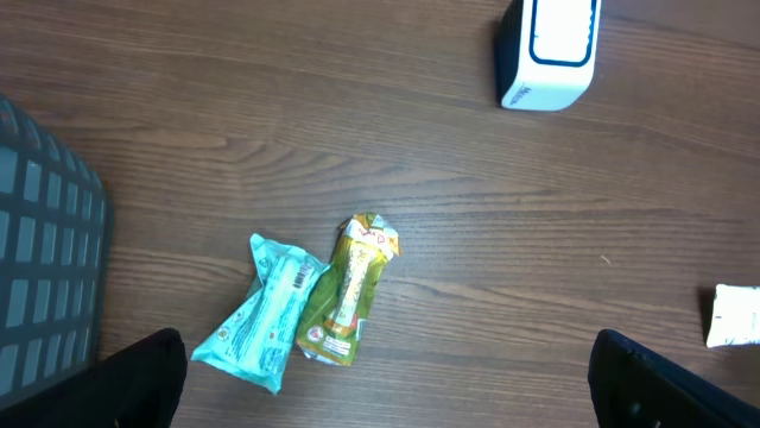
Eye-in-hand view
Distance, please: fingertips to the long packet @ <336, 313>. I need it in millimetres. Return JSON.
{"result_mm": 265}

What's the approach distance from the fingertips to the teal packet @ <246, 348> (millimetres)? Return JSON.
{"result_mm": 178}

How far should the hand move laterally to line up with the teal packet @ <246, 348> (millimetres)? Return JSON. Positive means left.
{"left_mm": 118}

